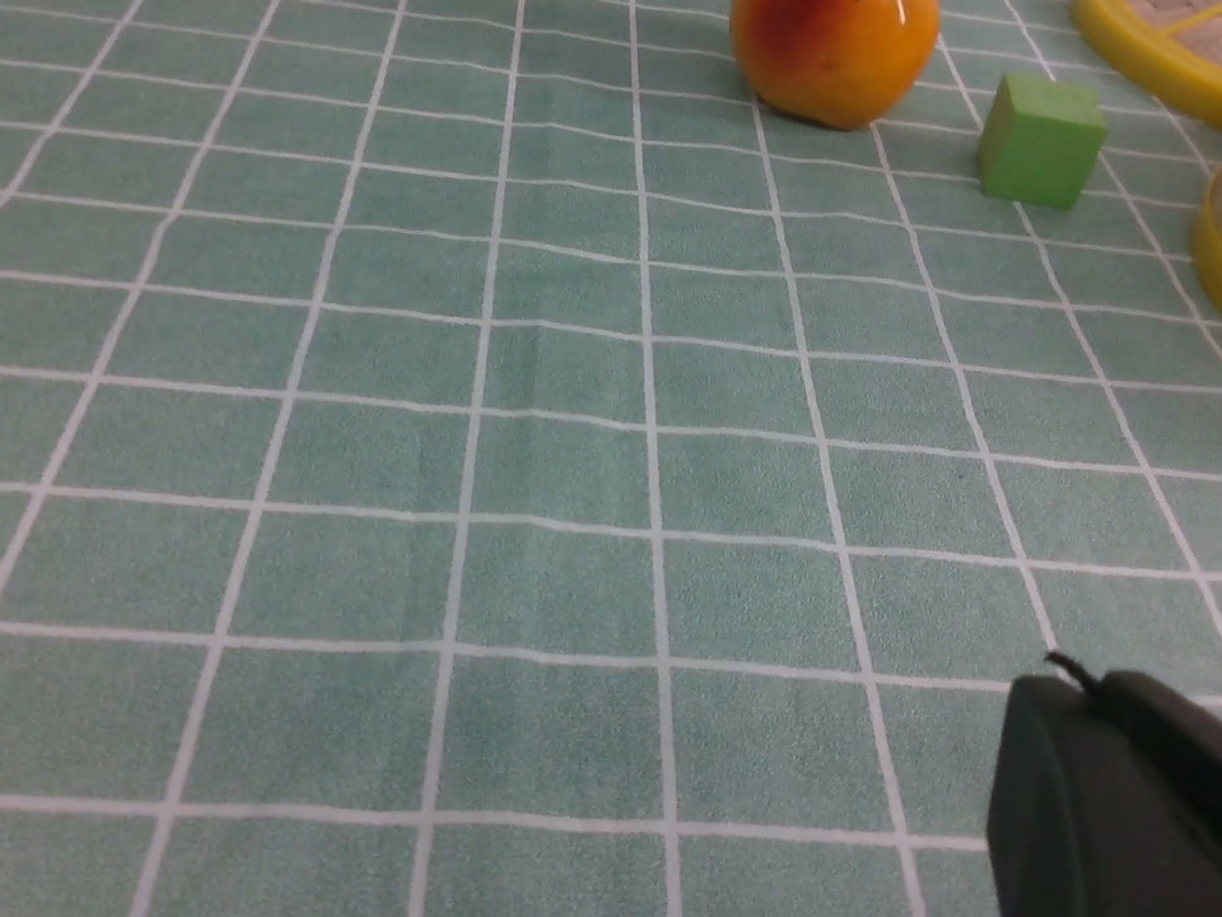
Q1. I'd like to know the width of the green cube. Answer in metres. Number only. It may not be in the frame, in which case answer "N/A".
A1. 0.044

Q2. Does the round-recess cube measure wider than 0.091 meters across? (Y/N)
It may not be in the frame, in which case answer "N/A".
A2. N/A

